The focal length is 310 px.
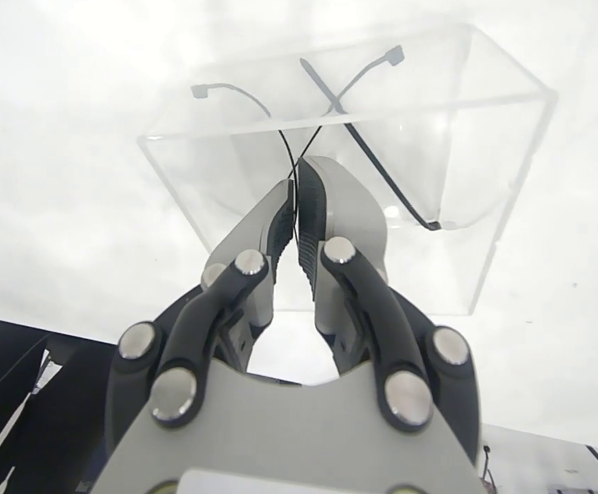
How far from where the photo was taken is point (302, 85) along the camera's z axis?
0.096 m

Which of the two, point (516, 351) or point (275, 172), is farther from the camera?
point (516, 351)

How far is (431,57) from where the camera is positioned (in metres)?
0.085

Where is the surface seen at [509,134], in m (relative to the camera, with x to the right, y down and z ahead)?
(0.076, -0.041, 0.105)

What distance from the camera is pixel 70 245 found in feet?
0.644

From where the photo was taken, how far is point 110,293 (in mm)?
247

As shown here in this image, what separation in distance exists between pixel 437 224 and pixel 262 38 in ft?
0.367

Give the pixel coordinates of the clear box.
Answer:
(514, 161)

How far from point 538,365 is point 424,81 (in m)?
0.264

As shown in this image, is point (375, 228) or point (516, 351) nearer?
point (375, 228)

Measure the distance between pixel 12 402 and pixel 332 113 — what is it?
32.34 inches

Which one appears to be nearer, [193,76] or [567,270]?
[193,76]

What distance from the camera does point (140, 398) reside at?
0.226 feet

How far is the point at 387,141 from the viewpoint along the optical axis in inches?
4.42

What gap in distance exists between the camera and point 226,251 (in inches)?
3.56

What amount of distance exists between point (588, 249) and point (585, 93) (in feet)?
0.296

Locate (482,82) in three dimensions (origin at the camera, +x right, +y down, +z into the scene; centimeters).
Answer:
(5.9, -5.3, 9.0)

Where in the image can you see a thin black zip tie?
(286, 140)

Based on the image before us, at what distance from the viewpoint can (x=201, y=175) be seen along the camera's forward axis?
0.136 meters
